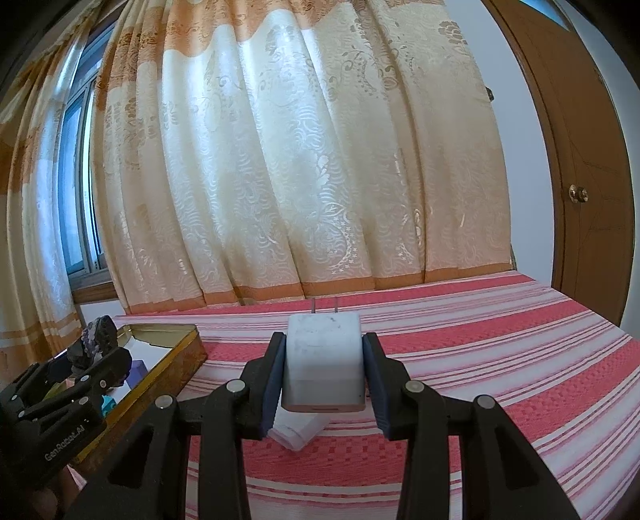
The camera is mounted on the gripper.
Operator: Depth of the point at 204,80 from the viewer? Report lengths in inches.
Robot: It's roughly 16.1 in from the lens.
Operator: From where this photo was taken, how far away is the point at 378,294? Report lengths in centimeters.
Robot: About 49.1 cm.
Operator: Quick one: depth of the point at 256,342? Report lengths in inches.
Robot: Roughly 14.8 in.
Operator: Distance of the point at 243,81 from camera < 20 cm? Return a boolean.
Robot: False
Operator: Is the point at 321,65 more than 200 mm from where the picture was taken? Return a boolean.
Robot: True
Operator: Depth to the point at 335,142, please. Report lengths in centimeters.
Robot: About 42.2 cm.
